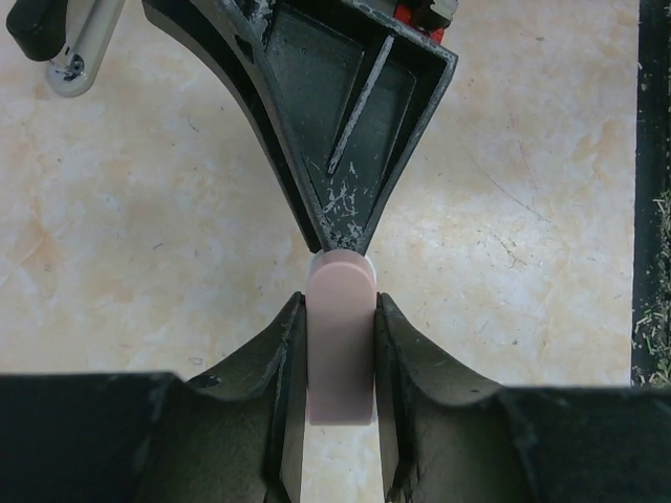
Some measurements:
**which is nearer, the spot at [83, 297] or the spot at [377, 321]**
The spot at [377, 321] is nearer the lens.

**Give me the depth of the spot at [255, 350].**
The camera is 93 millimetres from the spot at [255, 350].

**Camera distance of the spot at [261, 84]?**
Around 124 millimetres.

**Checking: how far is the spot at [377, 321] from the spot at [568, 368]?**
Just about 241 millimetres.

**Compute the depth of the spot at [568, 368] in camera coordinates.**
293 millimetres or so.

